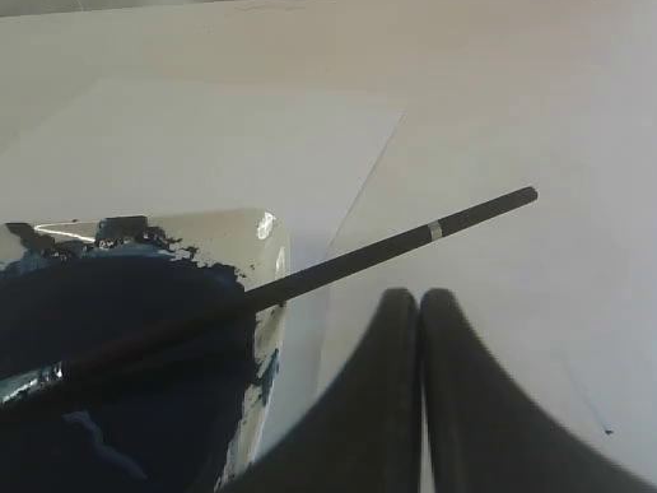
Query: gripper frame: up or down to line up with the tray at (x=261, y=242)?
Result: To aim directly at the tray at (x=261, y=242), the end effector must shift, in its own frame, down.
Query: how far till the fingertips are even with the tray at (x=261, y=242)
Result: Something like 223 millimetres.
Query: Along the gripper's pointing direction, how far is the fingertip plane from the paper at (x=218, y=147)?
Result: 350 millimetres from the fingertips.
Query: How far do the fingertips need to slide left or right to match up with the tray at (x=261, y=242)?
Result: Should be 82 millimetres to the left.
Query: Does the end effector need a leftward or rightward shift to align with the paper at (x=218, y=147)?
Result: Confirmed: left.
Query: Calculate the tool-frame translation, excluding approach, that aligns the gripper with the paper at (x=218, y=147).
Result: The gripper should go 139 millimetres to the left and 76 millimetres down.
